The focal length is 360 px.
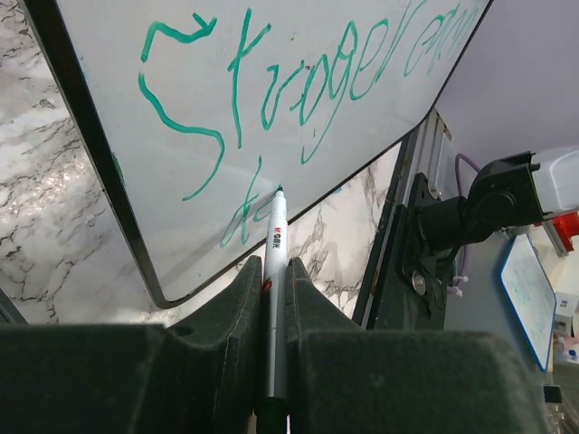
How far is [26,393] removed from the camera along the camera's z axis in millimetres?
30

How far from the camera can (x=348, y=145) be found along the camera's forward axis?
23.5 centimetres

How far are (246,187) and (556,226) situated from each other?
144.7 centimetres

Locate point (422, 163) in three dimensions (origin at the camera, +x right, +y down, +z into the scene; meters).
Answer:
(0.207, -0.093, 0.564)

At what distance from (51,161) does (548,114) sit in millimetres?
721

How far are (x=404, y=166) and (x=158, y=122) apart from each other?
1.522 feet

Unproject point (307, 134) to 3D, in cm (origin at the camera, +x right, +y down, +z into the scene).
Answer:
(0.8, -4.5, 18.2)

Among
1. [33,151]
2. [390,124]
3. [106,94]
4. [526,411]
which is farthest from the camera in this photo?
[390,124]

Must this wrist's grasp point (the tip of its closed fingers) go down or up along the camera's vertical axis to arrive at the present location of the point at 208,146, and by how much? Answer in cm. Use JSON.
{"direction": "up", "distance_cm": 4.6}

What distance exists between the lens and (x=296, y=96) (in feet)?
0.498

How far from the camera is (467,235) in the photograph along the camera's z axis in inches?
16.41

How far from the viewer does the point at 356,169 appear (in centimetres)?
28.4

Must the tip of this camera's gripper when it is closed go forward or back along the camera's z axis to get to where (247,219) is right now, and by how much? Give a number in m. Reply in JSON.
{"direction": "forward", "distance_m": 0.047}

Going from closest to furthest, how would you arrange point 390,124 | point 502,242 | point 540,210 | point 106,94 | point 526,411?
1. point 526,411
2. point 106,94
3. point 390,124
4. point 540,210
5. point 502,242

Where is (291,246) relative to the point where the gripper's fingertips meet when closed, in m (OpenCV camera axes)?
(0.006, 0.002, 0.147)

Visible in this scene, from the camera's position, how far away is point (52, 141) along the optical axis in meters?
0.189

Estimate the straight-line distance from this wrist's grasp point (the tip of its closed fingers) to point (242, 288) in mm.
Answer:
41

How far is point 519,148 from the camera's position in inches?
25.99

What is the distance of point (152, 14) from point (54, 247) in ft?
0.457

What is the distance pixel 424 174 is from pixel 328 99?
0.430 m

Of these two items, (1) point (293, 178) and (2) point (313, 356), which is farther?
(1) point (293, 178)

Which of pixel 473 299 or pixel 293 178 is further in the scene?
pixel 473 299

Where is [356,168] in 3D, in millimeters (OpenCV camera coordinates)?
(52, -42, 282)

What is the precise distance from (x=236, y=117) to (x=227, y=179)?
32 millimetres

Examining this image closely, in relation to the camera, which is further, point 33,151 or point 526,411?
point 33,151

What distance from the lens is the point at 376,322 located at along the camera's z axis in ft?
1.159

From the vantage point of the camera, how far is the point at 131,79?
9.1cm
